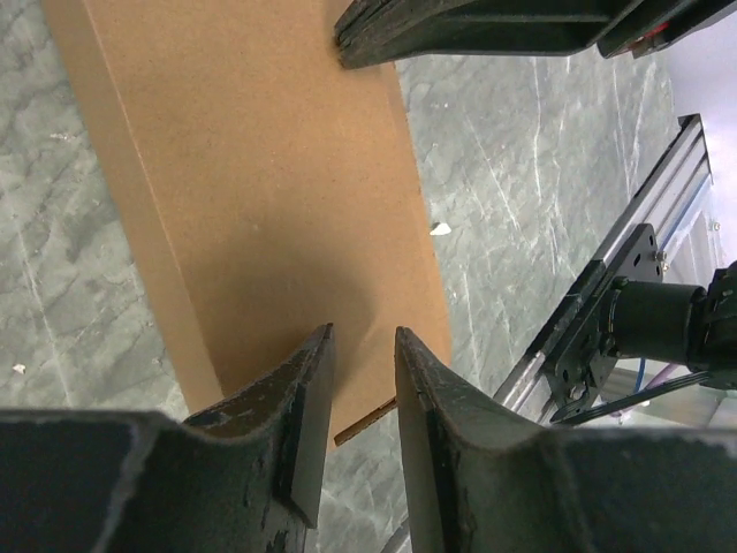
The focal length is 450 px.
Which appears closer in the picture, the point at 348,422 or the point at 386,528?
the point at 348,422

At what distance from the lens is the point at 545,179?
1.054 ft

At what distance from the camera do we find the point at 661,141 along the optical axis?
1.473ft

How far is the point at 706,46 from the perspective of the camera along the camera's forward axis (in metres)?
0.46

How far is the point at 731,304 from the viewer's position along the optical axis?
0.963 feet

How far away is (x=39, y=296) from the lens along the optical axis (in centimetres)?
14.5

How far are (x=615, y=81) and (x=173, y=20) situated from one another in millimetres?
386

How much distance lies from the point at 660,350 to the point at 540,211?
0.463 feet

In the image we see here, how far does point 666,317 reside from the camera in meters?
0.33

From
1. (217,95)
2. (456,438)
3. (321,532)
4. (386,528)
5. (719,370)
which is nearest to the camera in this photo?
(456,438)

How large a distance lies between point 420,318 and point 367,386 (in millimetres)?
35

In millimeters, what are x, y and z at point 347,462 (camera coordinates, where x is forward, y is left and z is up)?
(226, 10, -92)

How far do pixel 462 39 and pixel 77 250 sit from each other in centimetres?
14.6

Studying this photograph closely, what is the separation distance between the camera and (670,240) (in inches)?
18.25

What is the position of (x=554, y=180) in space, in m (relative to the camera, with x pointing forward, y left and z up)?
(0.329, -0.137, 0.073)

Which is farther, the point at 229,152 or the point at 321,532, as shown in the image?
the point at 321,532

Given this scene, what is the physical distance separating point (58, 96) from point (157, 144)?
5.9 cm

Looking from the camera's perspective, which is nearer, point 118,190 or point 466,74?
point 118,190

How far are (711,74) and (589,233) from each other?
28.3 centimetres

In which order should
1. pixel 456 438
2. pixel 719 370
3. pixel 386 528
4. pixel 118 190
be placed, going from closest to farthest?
pixel 456 438 < pixel 118 190 < pixel 386 528 < pixel 719 370

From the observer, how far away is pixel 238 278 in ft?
0.43

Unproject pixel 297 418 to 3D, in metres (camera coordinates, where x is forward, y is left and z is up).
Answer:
(0.085, 0.013, -0.026)

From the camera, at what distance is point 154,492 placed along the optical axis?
34 mm
